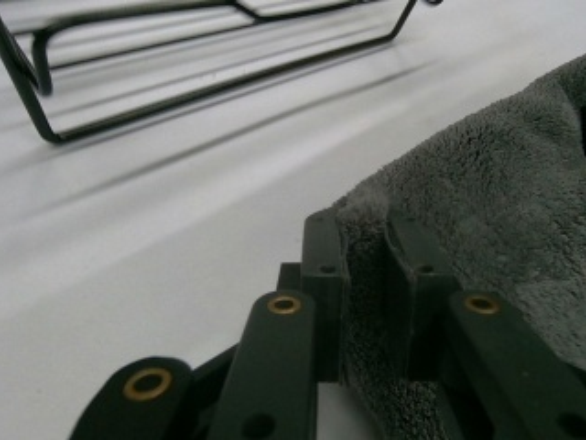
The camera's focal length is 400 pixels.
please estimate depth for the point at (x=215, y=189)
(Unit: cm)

About 16.0 cm.

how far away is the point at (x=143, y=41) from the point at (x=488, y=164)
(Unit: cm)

I'd say 16.4 cm.

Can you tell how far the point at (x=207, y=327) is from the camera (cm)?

Somewhere near 13.3 cm.

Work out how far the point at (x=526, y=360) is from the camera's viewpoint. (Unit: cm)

I'd say 5.1 cm.

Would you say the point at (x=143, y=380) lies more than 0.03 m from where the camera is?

yes

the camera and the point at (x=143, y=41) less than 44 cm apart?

yes

